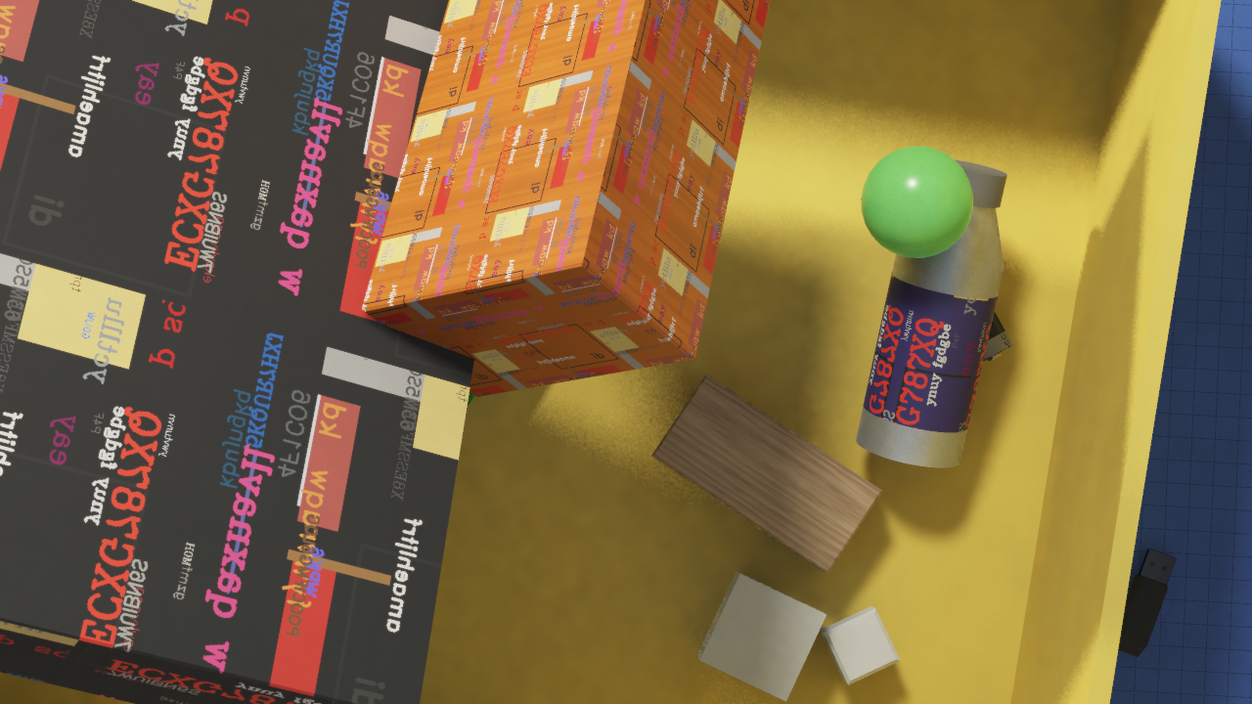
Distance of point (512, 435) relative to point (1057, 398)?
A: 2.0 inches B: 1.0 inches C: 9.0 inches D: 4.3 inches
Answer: C: 9.0 inches
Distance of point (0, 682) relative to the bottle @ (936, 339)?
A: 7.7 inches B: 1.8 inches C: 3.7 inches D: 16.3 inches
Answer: D: 16.3 inches
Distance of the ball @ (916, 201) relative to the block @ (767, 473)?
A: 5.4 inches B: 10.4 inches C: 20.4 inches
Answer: A: 5.4 inches
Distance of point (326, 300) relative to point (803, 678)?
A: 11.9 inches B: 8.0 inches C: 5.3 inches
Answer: A: 11.9 inches
